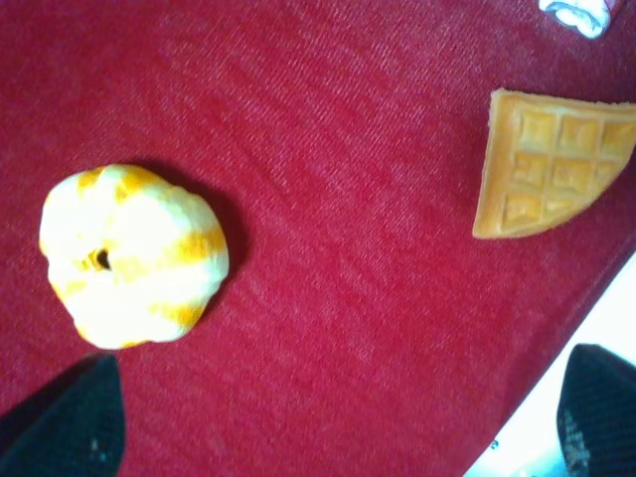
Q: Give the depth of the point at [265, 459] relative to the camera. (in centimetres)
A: Around 39.1 centimetres.
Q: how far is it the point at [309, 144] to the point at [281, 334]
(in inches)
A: Just about 4.7 inches.
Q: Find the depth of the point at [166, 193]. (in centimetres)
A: The camera is 34.1 centimetres from the point at [166, 193].
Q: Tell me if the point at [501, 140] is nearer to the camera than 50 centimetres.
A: yes
